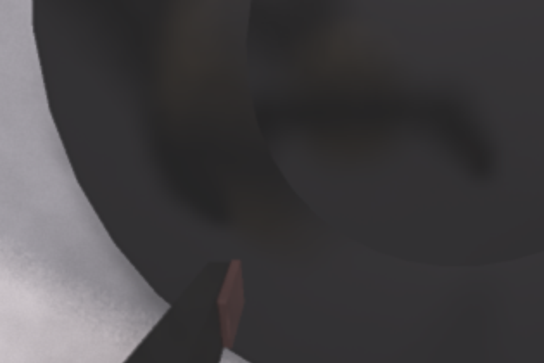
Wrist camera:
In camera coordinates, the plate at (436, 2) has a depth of 12.9 cm.
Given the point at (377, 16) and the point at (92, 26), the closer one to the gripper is the point at (377, 16).
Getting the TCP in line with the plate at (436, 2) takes 1.0 cm to the right and 6.8 cm up.
